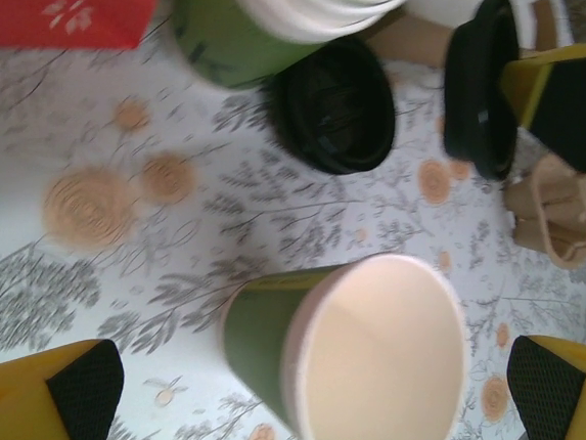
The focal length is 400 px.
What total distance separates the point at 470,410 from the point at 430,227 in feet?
0.529

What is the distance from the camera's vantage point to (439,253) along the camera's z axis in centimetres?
33.2

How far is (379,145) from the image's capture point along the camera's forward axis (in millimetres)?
266

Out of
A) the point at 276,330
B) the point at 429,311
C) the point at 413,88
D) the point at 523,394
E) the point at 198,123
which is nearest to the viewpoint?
the point at 523,394

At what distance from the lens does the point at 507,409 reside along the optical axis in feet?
1.189

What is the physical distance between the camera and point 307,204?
0.269 metres

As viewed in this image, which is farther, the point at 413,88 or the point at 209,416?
the point at 413,88

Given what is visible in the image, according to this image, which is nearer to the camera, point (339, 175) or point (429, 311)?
point (429, 311)

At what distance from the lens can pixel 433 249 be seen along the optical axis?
329mm

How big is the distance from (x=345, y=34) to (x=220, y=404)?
7.94 inches

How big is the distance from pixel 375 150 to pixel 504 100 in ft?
0.266

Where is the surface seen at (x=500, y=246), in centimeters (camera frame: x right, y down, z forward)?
(20.1, 2.5, 37.9)

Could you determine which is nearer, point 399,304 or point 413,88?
point 399,304

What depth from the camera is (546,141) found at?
0.200m

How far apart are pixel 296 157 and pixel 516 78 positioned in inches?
5.39

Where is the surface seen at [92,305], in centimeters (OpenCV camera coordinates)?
(-9.9, 4.2, 19.9)

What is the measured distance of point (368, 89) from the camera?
0.897ft

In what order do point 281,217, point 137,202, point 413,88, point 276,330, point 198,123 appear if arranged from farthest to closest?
point 413,88, point 281,217, point 198,123, point 137,202, point 276,330

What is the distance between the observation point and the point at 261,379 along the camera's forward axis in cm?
16.4

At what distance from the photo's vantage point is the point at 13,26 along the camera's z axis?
0.589 ft

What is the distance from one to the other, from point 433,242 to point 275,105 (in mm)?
178

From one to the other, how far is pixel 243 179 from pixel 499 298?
10.89 inches

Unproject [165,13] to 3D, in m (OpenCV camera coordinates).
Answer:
(-0.074, -0.119, 0.229)
